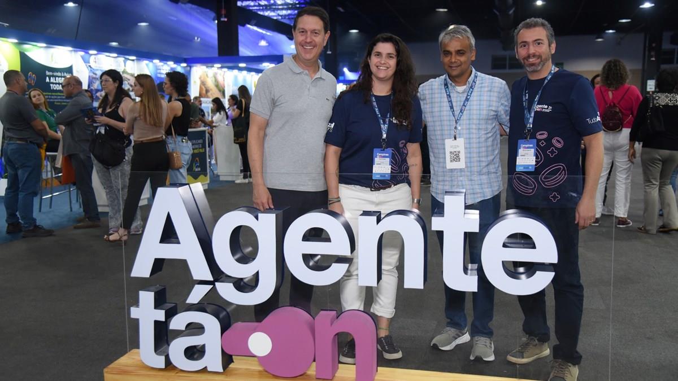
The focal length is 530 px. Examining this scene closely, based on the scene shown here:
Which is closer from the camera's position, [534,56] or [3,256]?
[534,56]

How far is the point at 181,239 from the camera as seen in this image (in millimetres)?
1837

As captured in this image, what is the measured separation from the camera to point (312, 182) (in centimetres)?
205

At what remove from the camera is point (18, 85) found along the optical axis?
189 inches

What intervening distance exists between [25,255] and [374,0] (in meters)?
12.6

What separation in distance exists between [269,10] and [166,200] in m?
13.3

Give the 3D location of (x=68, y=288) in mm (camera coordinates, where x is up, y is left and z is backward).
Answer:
(-629, 1729, -3389)

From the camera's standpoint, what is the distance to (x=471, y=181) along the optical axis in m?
2.01

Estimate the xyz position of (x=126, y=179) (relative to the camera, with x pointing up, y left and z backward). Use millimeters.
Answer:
(42, 838, -2088)

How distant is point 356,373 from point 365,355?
7 centimetres

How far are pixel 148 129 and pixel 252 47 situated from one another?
34.0ft

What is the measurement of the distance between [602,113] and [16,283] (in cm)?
485

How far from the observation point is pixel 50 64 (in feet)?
24.5

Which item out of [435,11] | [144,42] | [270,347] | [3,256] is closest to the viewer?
[270,347]

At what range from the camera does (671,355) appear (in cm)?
237

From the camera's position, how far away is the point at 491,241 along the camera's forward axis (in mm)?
1688

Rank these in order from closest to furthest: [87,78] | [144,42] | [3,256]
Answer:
[3,256] → [87,78] → [144,42]

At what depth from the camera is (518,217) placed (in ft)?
5.53

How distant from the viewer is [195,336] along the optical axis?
186 cm

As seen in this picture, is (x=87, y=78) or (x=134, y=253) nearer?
(x=134, y=253)

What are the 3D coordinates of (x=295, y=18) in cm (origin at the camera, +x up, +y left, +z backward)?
(71, 18, -220)

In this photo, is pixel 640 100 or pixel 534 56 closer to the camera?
pixel 534 56

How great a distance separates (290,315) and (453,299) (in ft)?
1.90
